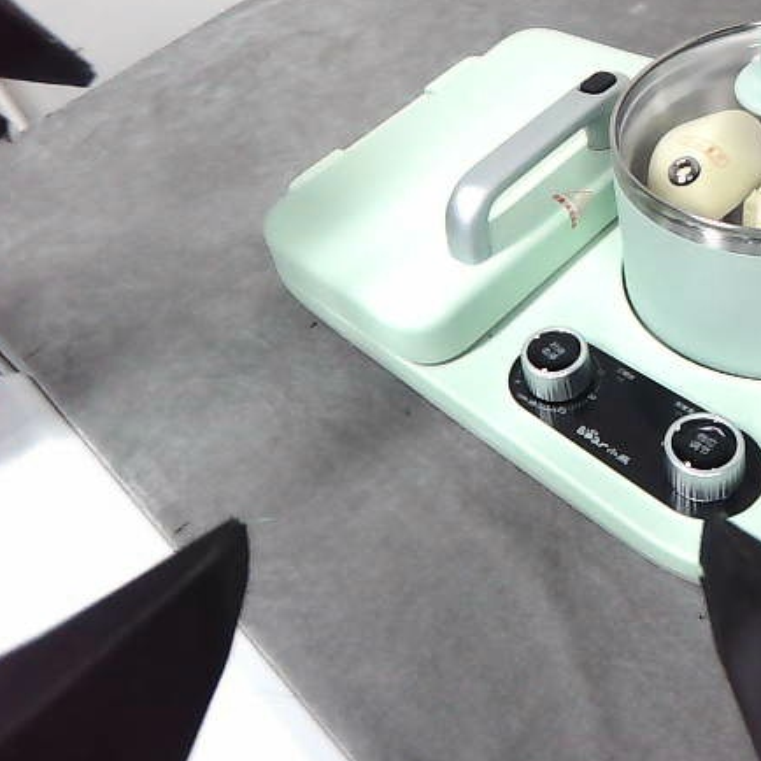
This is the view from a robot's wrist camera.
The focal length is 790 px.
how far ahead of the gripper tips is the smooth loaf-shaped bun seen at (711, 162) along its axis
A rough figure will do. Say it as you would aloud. two hundred sixty-two millimetres
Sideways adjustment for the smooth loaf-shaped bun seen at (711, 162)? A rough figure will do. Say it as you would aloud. right by one hundred seven millimetres
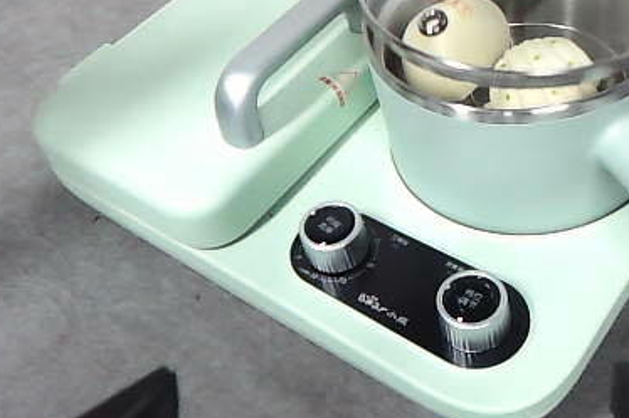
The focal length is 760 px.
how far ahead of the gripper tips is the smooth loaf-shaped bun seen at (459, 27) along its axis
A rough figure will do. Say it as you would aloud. two hundred seventy-two millimetres
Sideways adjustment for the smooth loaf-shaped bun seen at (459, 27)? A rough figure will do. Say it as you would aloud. right by thirty-two millimetres
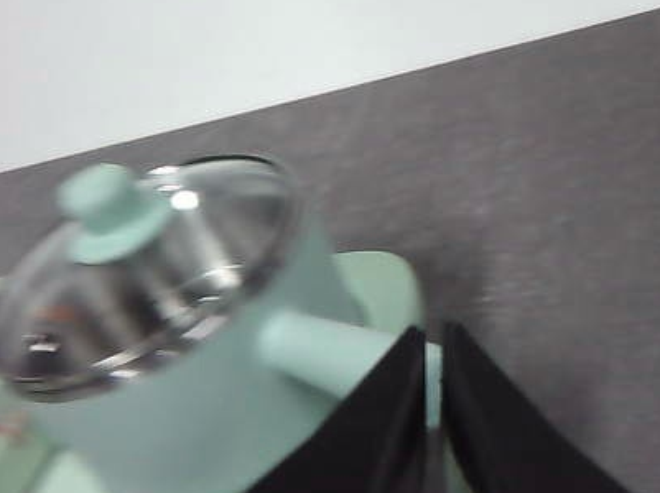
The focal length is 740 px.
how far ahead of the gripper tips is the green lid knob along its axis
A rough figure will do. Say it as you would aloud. one hundred ninety-two millimetres
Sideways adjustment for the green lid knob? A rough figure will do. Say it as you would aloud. left by one hundred thirty-four millimetres
